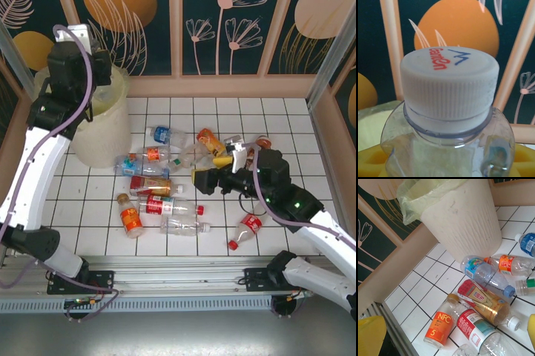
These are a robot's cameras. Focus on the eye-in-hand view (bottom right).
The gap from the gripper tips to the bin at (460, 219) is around 13.5 inches.
